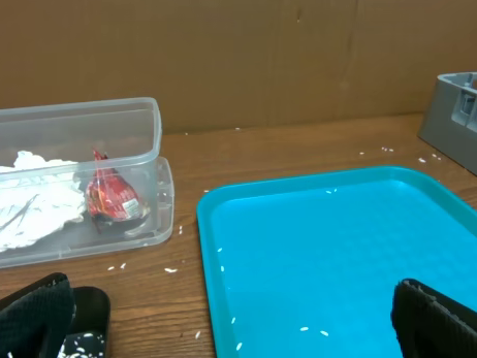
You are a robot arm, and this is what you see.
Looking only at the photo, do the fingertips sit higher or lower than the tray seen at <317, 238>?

The fingertips are lower in the photo.

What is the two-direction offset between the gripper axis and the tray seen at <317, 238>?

You'd move 8.9 cm right and 14.8 cm down.

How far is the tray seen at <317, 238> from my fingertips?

28.0 cm, roughly.

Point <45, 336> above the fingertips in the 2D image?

No.

